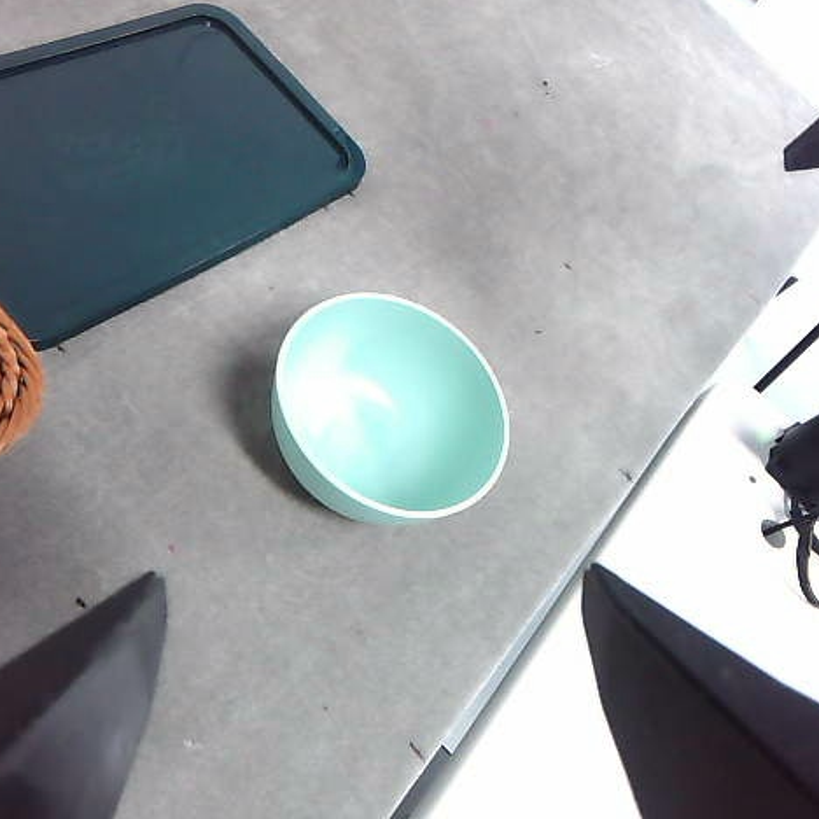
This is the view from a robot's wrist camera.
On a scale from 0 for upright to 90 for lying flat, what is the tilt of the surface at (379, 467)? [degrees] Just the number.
73

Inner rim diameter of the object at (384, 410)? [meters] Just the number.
0.114

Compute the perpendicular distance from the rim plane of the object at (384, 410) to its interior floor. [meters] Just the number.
0.056

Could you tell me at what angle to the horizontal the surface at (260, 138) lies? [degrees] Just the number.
0

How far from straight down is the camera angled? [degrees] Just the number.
39

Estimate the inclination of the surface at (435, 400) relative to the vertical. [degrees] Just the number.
36

